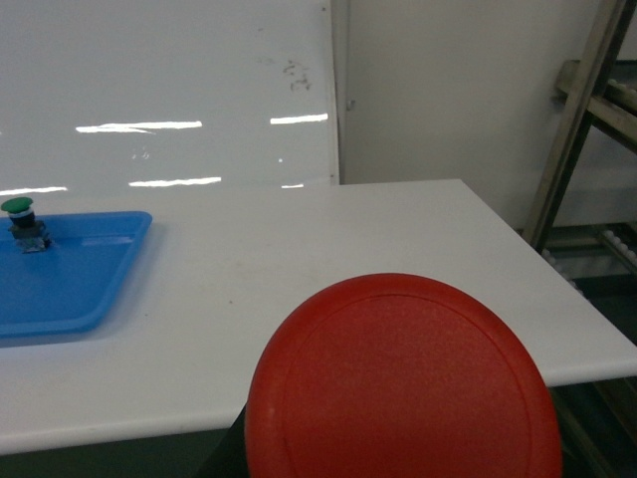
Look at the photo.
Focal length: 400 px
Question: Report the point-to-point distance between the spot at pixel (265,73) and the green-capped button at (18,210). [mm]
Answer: About 465mm.

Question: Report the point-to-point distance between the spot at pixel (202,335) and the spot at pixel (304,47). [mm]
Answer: About 580mm.

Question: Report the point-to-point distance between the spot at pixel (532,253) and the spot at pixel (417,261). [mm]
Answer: About 186mm.

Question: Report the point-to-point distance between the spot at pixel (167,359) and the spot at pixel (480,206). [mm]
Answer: About 581mm.

